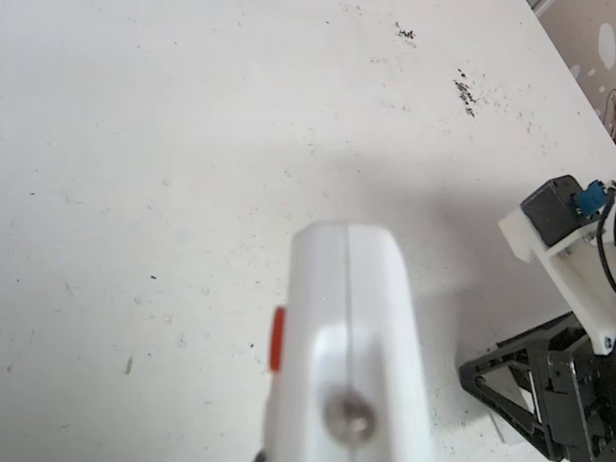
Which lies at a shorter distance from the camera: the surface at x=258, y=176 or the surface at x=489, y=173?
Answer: The surface at x=258, y=176 is nearer.
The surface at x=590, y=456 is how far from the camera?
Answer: That's 10.9 inches.
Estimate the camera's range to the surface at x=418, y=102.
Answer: About 19.8 inches.
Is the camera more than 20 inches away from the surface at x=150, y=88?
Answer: No.
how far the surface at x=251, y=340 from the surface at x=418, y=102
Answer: Approximately 11.9 inches.
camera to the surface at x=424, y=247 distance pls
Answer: Depth: 16.2 inches.
